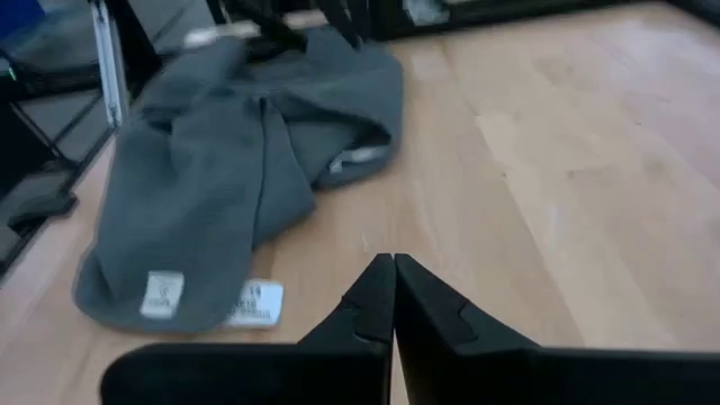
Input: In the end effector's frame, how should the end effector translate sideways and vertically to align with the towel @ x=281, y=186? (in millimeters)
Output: Aligning the claw with the towel @ x=281, y=186 in the gripper frame takes 76 mm left and 35 mm down.
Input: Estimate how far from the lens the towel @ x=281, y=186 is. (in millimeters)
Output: Estimated at 297 mm.
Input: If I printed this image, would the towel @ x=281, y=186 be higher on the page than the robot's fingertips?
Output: Yes.
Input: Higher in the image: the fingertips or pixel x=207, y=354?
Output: In the image, the fingertips appear higher than pixel x=207, y=354.
